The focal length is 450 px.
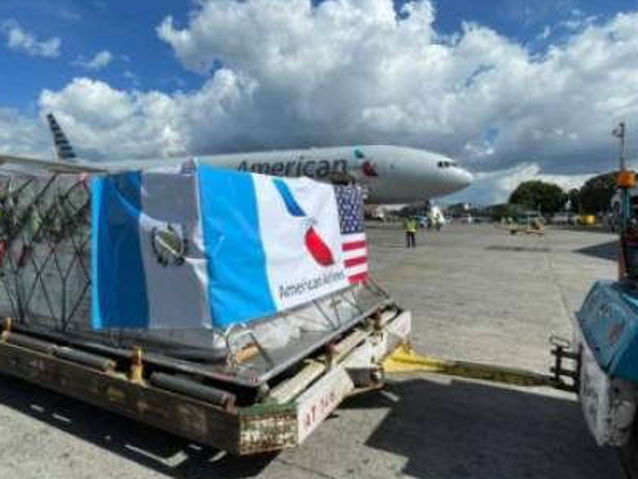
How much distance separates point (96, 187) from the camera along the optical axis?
3.73m

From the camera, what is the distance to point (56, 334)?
13.9 feet

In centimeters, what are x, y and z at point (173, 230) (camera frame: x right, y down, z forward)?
(-106, -7, 330)

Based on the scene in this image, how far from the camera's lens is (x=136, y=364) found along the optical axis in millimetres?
3382

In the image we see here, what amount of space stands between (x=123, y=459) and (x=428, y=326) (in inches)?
178

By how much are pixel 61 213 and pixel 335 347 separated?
2696mm

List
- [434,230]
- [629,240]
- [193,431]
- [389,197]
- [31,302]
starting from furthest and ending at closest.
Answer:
1. [434,230]
2. [389,197]
3. [31,302]
4. [629,240]
5. [193,431]

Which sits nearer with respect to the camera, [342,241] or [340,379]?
[340,379]

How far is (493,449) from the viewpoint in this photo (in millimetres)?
3350

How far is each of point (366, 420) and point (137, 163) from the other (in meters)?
37.2

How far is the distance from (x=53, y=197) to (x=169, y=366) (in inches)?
79.0

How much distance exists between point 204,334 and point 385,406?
177cm

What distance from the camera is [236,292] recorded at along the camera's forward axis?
3317mm

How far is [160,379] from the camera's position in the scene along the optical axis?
3.17 meters

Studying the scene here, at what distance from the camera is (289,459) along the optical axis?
325 cm

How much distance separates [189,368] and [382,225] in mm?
37013

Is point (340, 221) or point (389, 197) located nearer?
point (340, 221)

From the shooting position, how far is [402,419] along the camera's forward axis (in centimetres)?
381

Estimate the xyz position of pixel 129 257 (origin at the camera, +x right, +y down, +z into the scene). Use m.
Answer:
(-1.48, 0.14, 3.57)

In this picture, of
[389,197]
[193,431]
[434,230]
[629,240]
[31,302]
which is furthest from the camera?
[434,230]

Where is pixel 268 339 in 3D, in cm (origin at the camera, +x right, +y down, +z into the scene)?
(-40, 80, 367)

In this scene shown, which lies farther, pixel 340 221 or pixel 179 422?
pixel 340 221

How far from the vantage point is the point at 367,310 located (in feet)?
15.3
